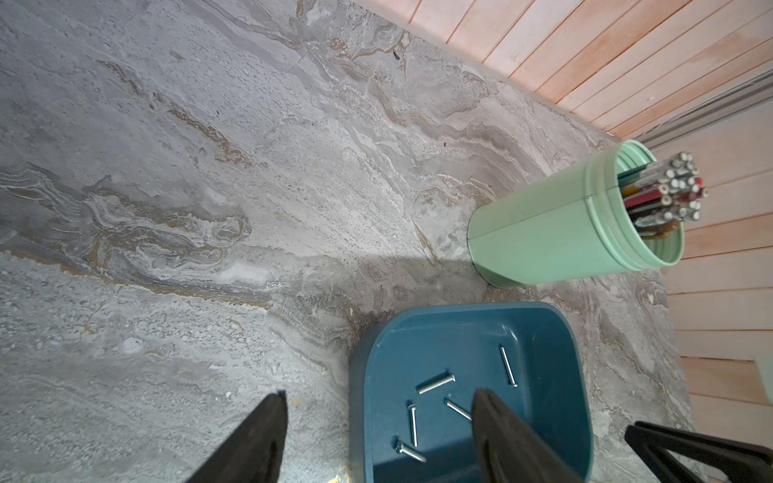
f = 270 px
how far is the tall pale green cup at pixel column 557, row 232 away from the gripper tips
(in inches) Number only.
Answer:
8.5
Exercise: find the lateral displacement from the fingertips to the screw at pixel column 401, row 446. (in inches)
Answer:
right 0.7
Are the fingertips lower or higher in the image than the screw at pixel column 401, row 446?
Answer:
higher
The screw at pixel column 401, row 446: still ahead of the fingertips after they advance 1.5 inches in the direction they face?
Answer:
yes
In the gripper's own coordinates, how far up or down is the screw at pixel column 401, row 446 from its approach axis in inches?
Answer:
down 6.6
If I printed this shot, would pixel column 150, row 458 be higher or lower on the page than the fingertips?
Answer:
lower
